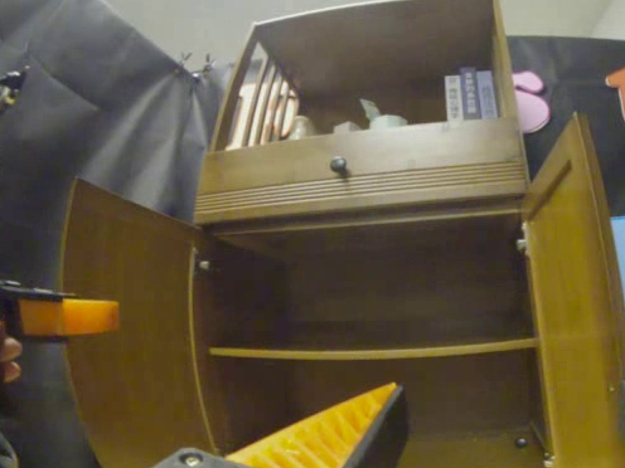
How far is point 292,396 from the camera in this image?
818 mm

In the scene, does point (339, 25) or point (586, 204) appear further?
point (339, 25)

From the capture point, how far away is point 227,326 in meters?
0.696

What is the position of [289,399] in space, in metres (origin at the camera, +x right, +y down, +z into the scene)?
(-0.083, 0.387, 0.813)

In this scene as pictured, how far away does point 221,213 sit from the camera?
25.48 inches

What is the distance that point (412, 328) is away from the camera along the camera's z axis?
79.7cm

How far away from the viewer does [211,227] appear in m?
0.672

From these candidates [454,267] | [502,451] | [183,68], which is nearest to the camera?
[502,451]

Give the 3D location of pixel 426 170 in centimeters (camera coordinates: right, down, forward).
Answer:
(15.9, -10.2, 54.9)

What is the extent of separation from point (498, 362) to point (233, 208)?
607 millimetres

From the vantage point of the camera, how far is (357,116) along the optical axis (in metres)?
1.052

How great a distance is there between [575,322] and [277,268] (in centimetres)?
64.3

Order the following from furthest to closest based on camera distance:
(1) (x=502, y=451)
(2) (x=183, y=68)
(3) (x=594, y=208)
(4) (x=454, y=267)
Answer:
(2) (x=183, y=68)
(4) (x=454, y=267)
(1) (x=502, y=451)
(3) (x=594, y=208)

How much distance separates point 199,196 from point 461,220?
431 mm

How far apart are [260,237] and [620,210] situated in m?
0.873

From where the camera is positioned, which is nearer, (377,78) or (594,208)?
(594,208)

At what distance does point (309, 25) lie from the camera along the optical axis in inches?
34.95

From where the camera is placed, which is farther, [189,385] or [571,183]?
[189,385]

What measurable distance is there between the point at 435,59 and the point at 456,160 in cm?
56.0

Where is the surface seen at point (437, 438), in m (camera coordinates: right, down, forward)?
(0.206, 0.476, 0.708)

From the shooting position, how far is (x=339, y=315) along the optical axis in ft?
2.777

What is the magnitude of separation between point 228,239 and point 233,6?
2280 millimetres

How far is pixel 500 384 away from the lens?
72.1cm
